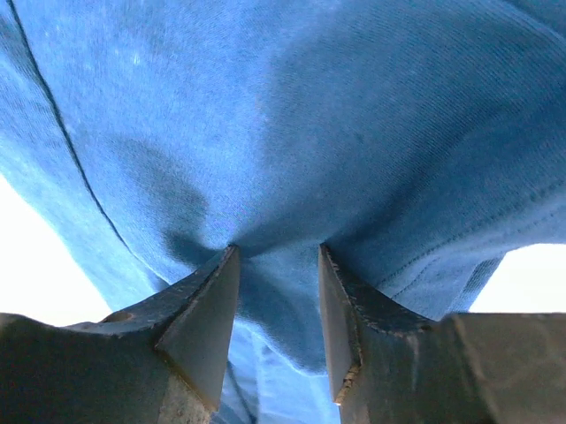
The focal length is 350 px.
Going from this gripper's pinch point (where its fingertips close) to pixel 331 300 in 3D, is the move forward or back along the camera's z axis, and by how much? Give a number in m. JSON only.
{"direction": "back", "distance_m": 0.044}

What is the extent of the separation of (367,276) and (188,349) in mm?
74

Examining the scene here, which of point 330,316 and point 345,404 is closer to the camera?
point 345,404

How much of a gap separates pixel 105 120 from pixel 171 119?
2.8 centimetres

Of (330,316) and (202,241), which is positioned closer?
(330,316)

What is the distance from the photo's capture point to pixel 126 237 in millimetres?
157

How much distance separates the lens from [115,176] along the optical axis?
13.8cm

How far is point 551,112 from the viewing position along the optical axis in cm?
8.3

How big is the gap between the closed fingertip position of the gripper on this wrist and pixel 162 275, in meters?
0.061

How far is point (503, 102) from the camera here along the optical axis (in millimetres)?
90

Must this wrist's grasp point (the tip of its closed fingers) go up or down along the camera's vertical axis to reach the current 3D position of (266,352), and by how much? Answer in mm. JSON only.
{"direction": "down", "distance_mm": 65}

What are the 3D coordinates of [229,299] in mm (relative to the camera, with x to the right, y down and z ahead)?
(-22, 32, 127)

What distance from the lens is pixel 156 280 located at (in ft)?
0.579

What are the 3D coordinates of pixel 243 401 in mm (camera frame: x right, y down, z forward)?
(-34, 139, 250)

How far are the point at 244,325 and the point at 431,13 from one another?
152mm

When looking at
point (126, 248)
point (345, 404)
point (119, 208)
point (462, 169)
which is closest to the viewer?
point (345, 404)

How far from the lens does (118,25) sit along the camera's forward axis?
98 mm

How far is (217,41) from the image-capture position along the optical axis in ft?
0.316

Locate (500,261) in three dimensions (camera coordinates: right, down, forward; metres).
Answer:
(0.072, 0.017, 0.118)

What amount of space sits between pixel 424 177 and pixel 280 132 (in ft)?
0.159

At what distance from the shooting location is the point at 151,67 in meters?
0.105

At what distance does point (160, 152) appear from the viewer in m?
0.125

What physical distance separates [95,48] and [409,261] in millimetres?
124

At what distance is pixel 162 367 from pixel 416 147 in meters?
0.090

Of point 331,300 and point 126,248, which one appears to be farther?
point 126,248

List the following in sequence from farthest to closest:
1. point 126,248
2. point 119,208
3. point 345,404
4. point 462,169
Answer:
point 126,248
point 119,208
point 462,169
point 345,404

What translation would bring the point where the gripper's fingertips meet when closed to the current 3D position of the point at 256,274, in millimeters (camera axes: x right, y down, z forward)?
(-10, 10, 8)
